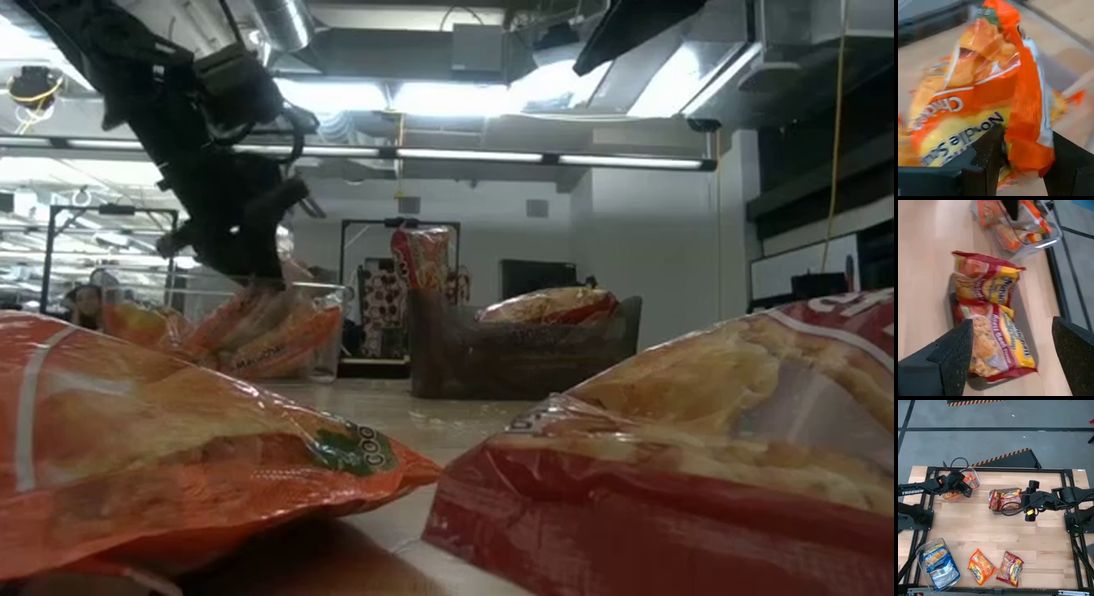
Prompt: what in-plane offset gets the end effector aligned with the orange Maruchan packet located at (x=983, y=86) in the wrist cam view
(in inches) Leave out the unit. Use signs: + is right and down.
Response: (-0.8, -1.1)

